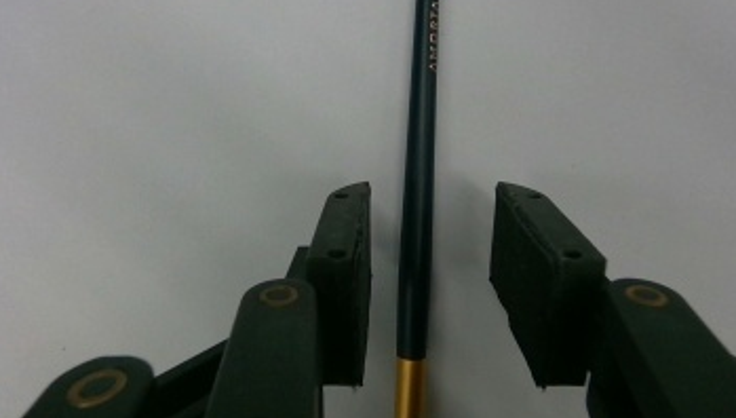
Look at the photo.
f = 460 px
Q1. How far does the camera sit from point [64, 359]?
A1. 12.4 cm

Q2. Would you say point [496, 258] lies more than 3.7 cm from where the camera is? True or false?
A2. true

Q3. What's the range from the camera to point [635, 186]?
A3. 11.4 cm

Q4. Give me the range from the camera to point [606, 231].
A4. 11.5 cm

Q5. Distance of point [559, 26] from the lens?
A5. 11.3 cm

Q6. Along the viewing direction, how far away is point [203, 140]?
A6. 12.0 cm

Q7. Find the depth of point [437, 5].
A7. 11.3 cm

